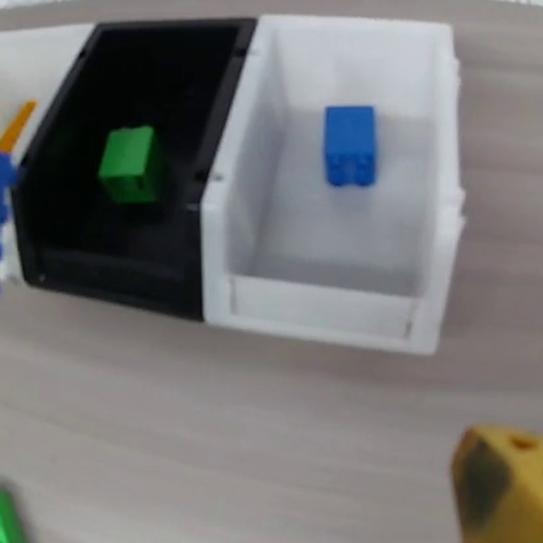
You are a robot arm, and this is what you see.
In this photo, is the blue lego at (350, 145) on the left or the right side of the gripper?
Right

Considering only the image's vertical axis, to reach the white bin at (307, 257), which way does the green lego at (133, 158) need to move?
Down

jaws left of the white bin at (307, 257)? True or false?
True

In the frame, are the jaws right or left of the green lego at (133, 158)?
Right

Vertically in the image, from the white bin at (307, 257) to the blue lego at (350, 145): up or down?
Up

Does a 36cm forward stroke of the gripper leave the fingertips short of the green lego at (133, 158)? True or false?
False

